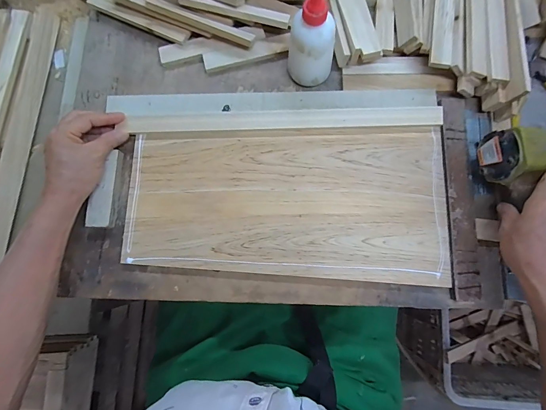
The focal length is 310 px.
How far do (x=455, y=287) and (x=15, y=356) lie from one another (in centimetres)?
48.9

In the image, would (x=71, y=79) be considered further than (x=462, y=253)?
Yes

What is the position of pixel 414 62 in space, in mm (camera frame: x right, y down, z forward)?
(213, -213, 450)

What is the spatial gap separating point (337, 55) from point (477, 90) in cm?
20.9

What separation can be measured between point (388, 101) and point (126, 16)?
0.401m

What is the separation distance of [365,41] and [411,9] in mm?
96

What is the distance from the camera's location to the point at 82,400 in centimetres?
59.3

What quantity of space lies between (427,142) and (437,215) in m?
0.105

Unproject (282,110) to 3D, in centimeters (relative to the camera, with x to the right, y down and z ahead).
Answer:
(1.5, -13.3, 43.8)

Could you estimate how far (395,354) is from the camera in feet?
1.523

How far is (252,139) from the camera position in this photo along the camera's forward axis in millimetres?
439

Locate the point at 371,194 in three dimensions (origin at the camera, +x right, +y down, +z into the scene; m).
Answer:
(0.135, -0.014, 0.415)

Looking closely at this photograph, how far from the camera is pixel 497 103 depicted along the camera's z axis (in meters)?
0.408

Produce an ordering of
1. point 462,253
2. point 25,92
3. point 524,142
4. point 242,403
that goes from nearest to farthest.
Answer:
point 242,403 → point 524,142 → point 462,253 → point 25,92

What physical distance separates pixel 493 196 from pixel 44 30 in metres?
0.722

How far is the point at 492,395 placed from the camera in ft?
2.340

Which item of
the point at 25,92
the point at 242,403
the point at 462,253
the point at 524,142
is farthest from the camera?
the point at 25,92

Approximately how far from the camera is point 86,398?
60.3 centimetres

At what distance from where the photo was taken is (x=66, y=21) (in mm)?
521

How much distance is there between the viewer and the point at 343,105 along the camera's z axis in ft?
1.419

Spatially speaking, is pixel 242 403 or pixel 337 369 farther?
pixel 337 369

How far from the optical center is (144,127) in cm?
44.6

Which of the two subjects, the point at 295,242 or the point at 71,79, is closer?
the point at 295,242
